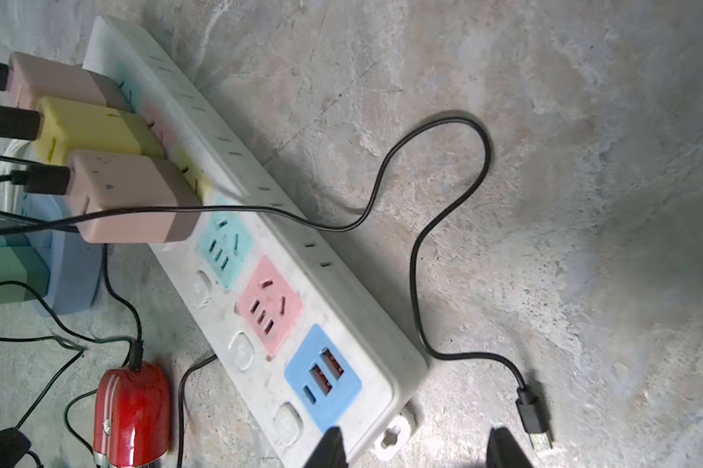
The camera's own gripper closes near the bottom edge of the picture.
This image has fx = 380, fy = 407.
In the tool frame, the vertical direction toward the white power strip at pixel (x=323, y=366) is down.
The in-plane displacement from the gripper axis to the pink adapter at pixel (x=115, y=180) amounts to 13.9 cm to the left and 3.1 cm up.
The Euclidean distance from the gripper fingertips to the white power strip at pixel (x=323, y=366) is 7.8 cm.
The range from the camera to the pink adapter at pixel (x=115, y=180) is 17.5 cm.
